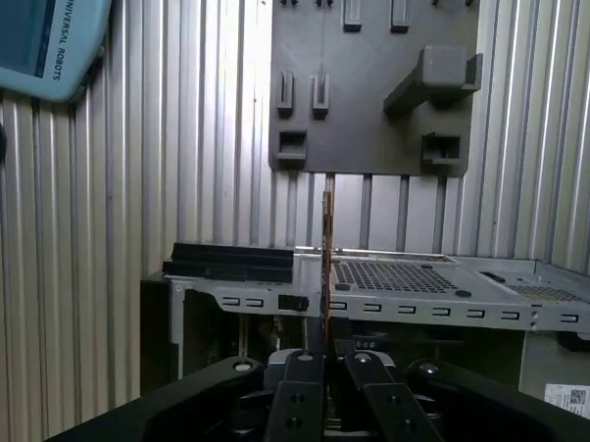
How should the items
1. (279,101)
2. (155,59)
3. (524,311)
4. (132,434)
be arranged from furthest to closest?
(155,59) > (279,101) > (524,311) > (132,434)

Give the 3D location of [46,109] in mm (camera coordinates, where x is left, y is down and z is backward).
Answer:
(265, -119, -411)

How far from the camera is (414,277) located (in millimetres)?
299

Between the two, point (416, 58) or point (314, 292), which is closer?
point (314, 292)

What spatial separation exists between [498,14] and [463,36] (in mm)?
45

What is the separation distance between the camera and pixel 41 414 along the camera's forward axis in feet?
1.456

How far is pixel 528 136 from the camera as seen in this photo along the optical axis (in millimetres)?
400

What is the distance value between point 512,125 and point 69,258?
0.496 metres

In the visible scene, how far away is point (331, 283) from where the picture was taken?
0.271m

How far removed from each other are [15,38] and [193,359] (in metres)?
0.350

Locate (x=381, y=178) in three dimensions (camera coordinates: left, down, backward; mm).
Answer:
(-91, -44, -409)

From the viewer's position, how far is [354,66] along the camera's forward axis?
39.2 centimetres

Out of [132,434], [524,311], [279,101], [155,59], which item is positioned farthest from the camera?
[155,59]

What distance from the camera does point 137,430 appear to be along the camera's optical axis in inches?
3.23

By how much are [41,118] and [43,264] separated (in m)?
0.160

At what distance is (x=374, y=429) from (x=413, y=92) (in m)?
0.272

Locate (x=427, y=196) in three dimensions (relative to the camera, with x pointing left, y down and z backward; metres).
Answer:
(-0.140, -0.026, -0.409)

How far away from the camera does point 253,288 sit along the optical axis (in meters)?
0.249

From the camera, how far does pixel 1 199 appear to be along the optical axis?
0.423 metres

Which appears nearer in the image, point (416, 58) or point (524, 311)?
point (524, 311)

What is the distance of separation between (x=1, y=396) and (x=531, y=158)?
65.0 cm

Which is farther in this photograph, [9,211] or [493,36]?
[9,211]

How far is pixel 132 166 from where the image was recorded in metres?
0.413
